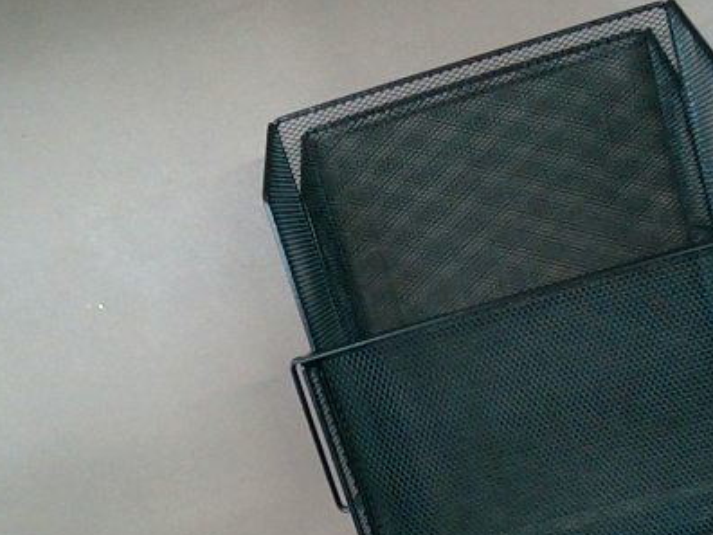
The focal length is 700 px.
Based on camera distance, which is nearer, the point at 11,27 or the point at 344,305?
the point at 344,305

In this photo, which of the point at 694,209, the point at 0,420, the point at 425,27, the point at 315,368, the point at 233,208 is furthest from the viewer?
the point at 0,420

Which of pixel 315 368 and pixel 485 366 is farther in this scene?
pixel 485 366

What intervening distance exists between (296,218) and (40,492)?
0.327 meters

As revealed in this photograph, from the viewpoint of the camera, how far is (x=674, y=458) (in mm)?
470

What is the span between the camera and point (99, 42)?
52.8 cm

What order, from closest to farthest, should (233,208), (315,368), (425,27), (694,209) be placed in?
(315,368) < (694,209) < (425,27) < (233,208)

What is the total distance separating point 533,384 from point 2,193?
0.412m

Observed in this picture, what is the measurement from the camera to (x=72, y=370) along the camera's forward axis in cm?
54.9

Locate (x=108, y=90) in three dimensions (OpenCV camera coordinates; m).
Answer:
(-0.173, -0.123, 0.529)

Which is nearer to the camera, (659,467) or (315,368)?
(315,368)

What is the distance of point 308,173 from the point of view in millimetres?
499

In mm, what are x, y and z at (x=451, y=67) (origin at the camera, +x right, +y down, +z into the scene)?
(58, -120, 428)

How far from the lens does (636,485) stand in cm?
47.6

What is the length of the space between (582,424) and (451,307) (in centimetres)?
12.8

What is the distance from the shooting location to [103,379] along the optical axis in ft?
1.789

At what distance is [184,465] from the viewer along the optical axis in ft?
1.767

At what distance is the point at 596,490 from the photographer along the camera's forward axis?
48.1 centimetres

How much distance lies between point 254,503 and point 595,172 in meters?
0.350

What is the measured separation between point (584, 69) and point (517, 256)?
13.3 cm

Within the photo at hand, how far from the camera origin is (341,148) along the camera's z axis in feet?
1.638

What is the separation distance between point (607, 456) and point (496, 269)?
0.523 ft

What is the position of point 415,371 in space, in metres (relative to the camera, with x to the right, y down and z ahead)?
(0.043, 0.076, 0.502)
